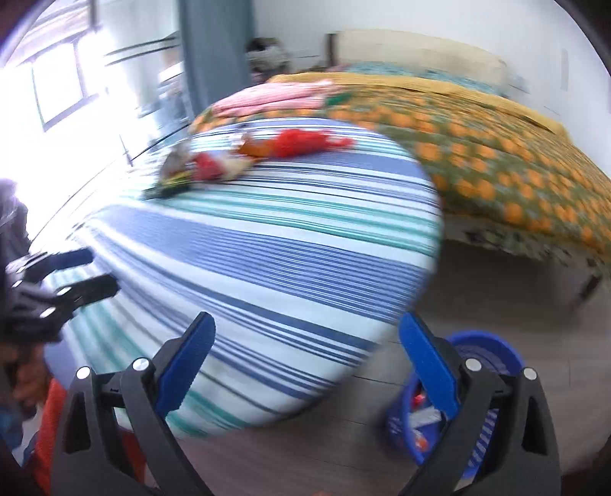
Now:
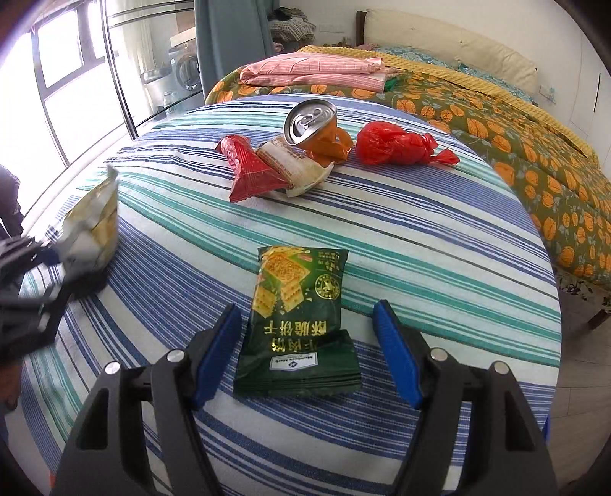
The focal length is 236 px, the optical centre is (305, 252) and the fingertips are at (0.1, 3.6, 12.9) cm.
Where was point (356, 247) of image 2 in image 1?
[253, 196]
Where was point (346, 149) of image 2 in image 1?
[265, 150]
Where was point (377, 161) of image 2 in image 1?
[285, 153]
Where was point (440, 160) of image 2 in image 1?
[338, 145]
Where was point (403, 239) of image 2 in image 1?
[285, 189]
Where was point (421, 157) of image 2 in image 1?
[320, 145]
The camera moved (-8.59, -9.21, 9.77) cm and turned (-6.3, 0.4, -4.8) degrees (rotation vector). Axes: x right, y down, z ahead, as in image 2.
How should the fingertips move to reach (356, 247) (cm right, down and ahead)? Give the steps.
Match in image 1: (253, 196)
Lens distortion: small
With the camera's turn undone = (253, 196) rotated by (6.3, -0.4, 4.8) degrees = (256, 163)
Parallax in x = 256 - 356 = -100 px
Pixels from centre = 256 - 305 = -49 px
Depth = (focal length * move right - pixels from centre * move ahead) / parallax = (236 * (-8.59) - (-49) * 9.77) / (-100) = (-2027.24 - (-478.73)) / (-100) = -1548.51 / (-100) = 15.5 cm
Right of the camera = (x - centre x) * depth / focal length = (356 - 305) * 15.5 / 236 = 3.3 cm
Down from the camera = (y - centre y) * depth / focal length = (247 - 252) * 15.5 / 236 = -0.3 cm
From the fingertips = (right, down, depth) - fingertips = (3.3, -0.3, 15.5) - (0.1, 3.6, 12.9) = (3.2, -3.9, 2.6) cm
Would the fingertips close on that exact spot? no
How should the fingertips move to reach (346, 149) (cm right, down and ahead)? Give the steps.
Match in image 1: (265, 150)
Lens distortion: too large to triangulate
Depth by eye ~ 20.2 cm
Right of the camera ~ 3.8 cm
Down from the camera ~ -9.6 cm
From the fingertips = (right, down, depth) - fingertips = (3.8, -9.6, 20.2) - (0.1, 3.6, 12.9) = (3.7, -13.2, 7.3) cm
Would the fingertips close on that exact spot? no
